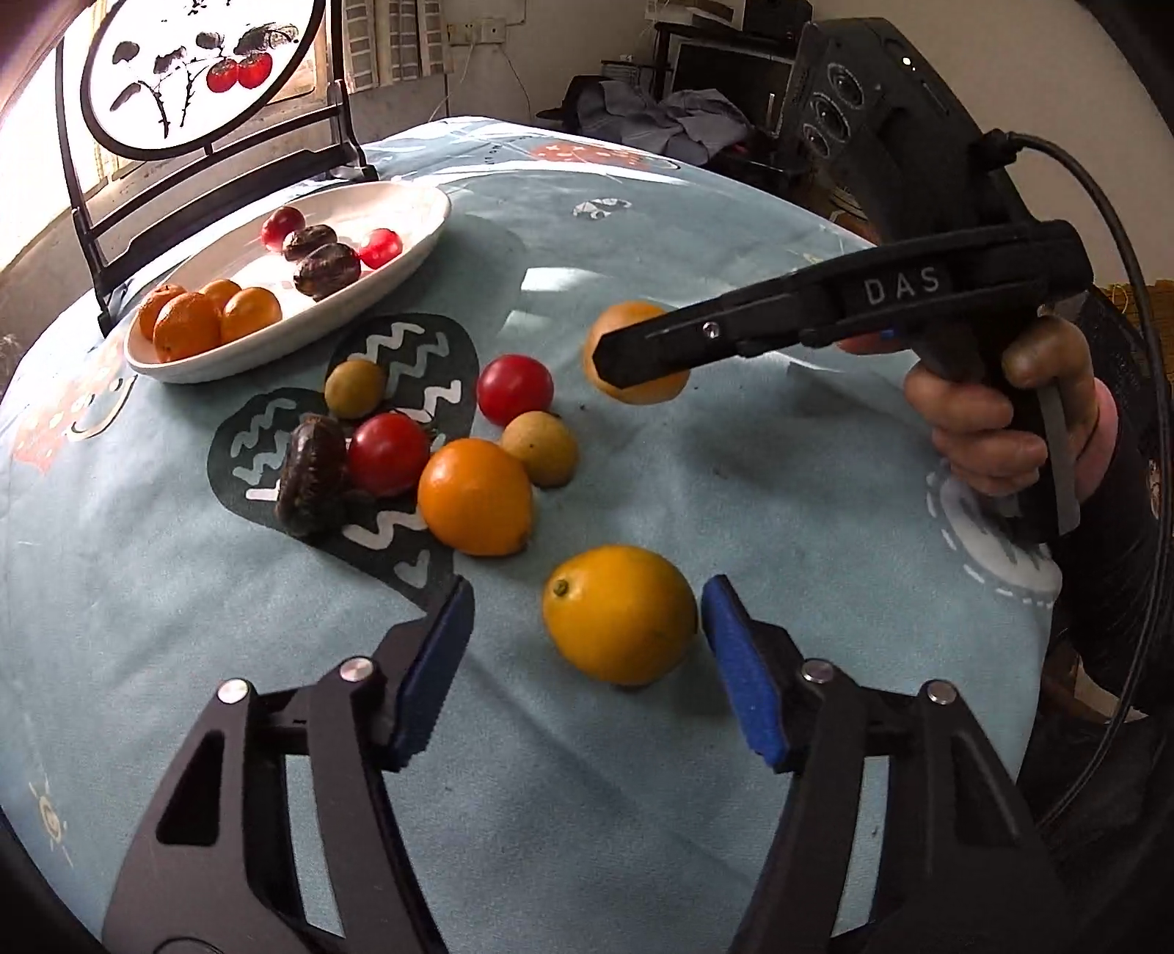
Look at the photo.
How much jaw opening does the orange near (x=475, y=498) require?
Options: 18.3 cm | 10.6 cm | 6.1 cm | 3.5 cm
3.5 cm
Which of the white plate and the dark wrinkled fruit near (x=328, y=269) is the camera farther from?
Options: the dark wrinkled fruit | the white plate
the white plate
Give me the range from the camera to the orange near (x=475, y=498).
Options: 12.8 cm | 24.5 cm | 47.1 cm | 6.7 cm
12.8 cm
